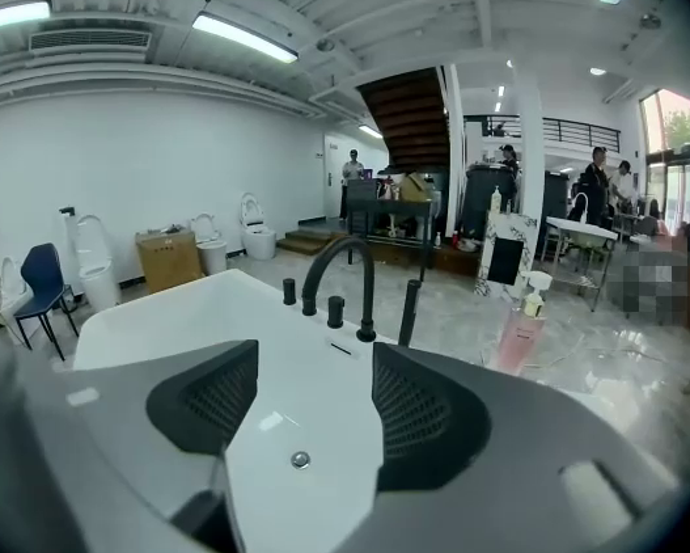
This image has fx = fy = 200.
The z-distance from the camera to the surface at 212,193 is 231 cm.
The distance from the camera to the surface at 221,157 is 224 cm.
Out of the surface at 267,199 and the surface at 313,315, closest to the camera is the surface at 313,315.
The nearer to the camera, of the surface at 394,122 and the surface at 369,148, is the surface at 394,122.
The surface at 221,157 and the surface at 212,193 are 56 cm apart.
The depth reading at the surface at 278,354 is 59 cm.
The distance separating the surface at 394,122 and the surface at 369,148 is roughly 292 cm.
